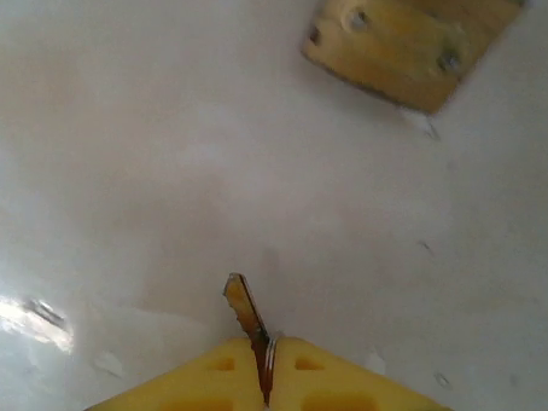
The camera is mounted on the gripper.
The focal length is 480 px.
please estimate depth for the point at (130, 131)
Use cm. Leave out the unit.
9.2
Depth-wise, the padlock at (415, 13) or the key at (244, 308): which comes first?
padlock
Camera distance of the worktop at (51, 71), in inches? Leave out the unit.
3.5
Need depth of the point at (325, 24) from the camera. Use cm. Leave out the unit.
8.2
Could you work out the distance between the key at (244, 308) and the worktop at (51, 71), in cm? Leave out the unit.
6.0
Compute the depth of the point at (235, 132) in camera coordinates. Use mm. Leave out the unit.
95
